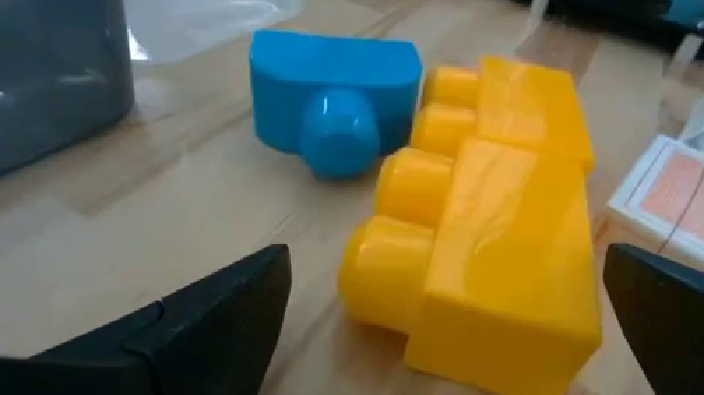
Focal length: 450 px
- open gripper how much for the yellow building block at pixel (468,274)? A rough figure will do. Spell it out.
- Six centimetres.
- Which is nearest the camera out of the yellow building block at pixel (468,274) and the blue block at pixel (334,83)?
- The yellow building block.
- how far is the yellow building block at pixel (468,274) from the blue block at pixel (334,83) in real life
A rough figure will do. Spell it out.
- Nine centimetres.
